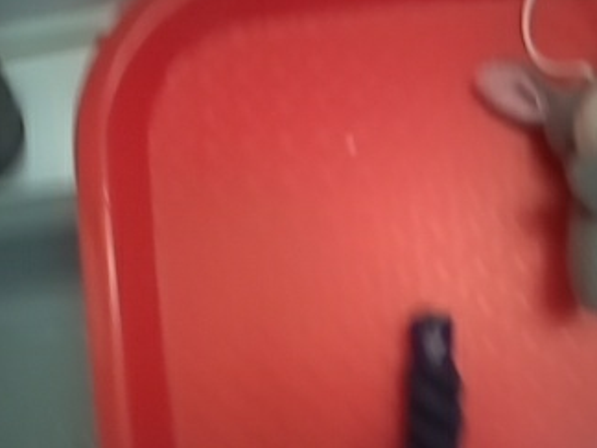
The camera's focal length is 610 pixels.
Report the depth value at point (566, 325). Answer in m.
~0.166 m.
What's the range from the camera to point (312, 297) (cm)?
~17.8 cm.
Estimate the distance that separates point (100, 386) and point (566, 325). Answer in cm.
~13.2 cm.
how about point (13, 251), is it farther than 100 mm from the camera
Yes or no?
Yes.
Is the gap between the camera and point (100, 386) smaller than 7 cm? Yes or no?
No.
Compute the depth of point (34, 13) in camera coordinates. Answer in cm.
~20.9 cm.
